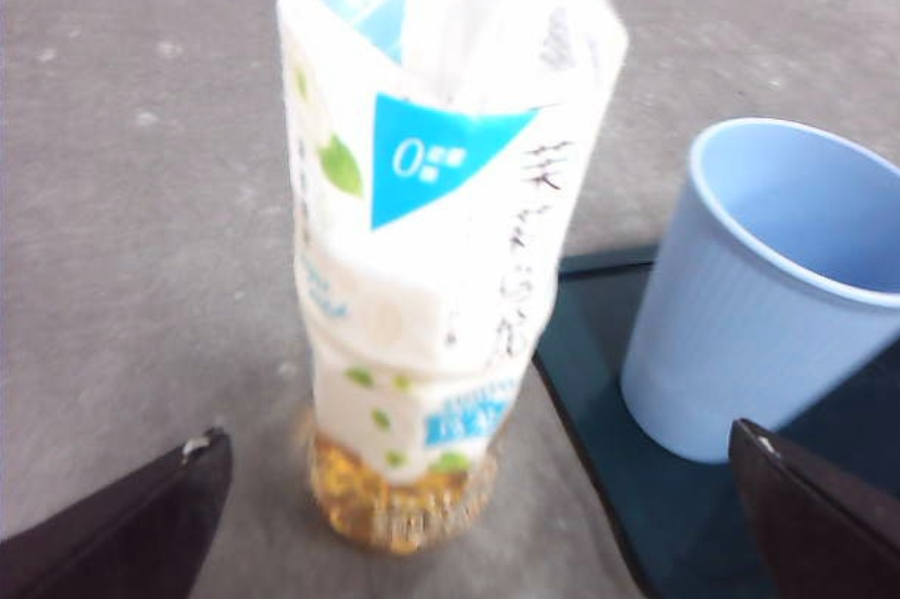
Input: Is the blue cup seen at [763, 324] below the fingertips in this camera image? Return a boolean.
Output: false
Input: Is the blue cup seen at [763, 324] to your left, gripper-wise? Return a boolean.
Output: false
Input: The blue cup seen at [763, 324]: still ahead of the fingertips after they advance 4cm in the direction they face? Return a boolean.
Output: true
